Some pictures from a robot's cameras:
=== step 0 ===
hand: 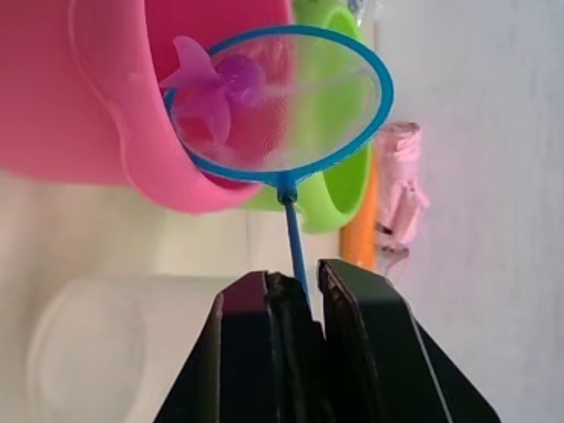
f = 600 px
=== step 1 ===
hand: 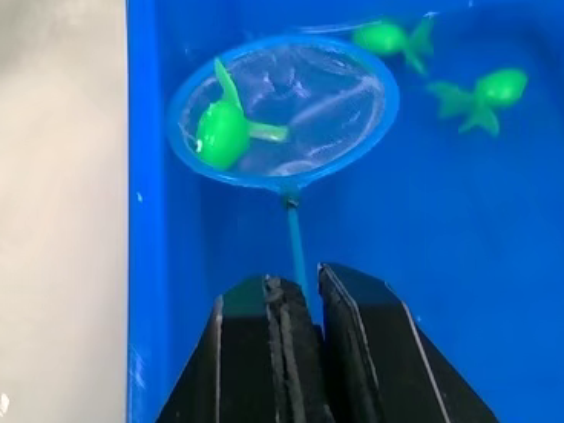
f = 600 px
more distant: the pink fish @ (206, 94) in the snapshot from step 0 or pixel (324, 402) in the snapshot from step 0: The pink fish @ (206, 94) in the snapshot from step 0
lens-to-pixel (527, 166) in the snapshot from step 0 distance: 27.8 inches
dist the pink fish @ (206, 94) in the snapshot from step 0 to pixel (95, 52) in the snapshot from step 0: 1.8 inches
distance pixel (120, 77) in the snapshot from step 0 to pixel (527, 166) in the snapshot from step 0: 25.1 inches
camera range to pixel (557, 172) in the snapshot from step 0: 27.4 inches
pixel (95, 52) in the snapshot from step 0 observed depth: 6.3 inches
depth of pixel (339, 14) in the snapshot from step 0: 11.7 inches
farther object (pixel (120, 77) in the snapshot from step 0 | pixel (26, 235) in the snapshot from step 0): Pixel (26, 235) in the snapshot from step 0
